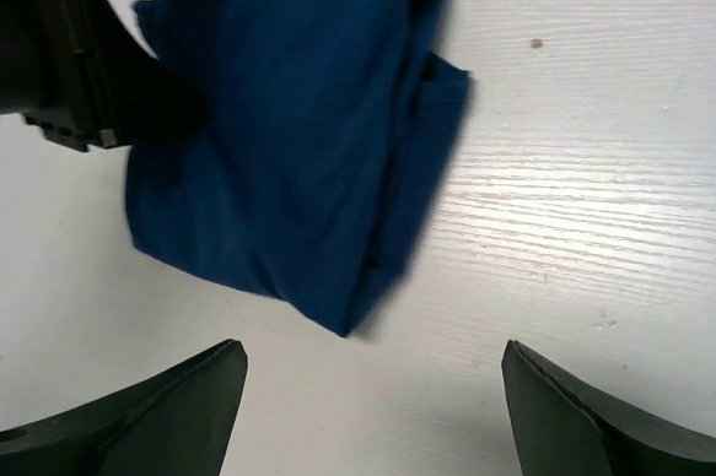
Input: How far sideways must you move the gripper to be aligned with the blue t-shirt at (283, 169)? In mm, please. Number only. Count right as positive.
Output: -66
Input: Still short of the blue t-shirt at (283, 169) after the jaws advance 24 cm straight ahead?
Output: no
